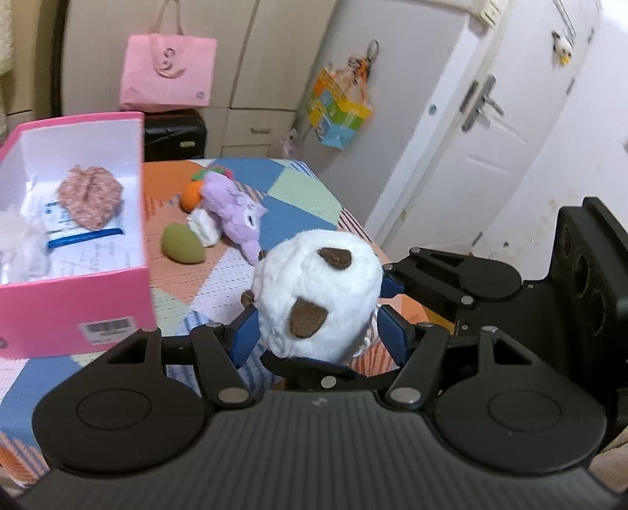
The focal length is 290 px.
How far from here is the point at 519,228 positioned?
1.381 m

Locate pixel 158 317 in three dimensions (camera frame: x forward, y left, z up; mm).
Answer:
(256, 159, -75)

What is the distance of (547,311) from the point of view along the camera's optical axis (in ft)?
0.398

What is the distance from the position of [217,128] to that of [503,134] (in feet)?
3.937

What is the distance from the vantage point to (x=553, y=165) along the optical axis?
1128 mm

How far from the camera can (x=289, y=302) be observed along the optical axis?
14.2 centimetres

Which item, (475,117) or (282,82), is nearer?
(475,117)

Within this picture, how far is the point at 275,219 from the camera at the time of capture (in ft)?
1.411

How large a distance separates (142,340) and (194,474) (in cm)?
6.4

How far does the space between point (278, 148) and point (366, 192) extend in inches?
21.58

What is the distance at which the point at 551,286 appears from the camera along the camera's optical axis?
0.129m

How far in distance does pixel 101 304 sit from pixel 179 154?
851 millimetres

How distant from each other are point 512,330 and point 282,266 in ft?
0.416

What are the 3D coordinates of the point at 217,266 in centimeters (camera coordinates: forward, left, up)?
(33.0, 11.7, -2.8)

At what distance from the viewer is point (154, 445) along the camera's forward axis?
3.8 centimetres

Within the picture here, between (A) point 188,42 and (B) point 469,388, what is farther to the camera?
(A) point 188,42

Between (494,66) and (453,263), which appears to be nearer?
(453,263)

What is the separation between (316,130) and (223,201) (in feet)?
2.638

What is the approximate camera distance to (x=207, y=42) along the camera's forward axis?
77.8 centimetres

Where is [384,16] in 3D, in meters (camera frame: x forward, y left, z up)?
(0.815, -0.245, 0.825)

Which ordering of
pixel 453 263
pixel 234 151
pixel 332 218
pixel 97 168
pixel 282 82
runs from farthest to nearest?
pixel 234 151 → pixel 282 82 → pixel 332 218 → pixel 97 168 → pixel 453 263

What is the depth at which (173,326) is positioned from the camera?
25.6 cm

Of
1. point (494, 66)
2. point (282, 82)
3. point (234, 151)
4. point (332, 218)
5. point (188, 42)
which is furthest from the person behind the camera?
point (234, 151)
